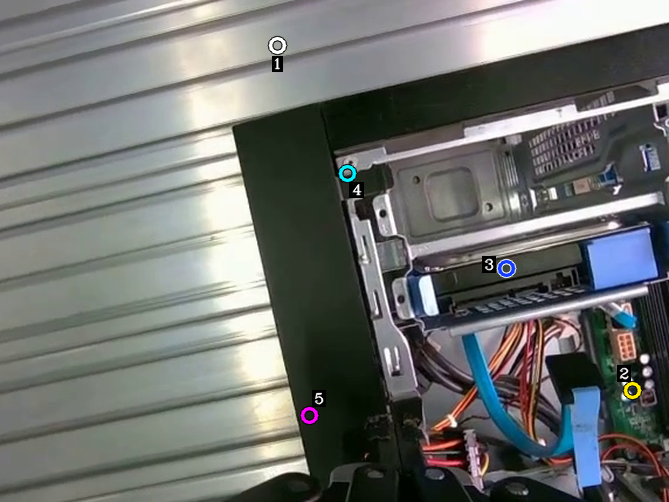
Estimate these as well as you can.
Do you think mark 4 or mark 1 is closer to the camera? Mark 4.
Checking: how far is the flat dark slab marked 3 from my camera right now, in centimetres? 19.3 cm.
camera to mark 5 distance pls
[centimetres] 18.0 cm.
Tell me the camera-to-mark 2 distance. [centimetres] 32.1 cm.
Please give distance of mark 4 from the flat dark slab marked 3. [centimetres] 7.8 cm.
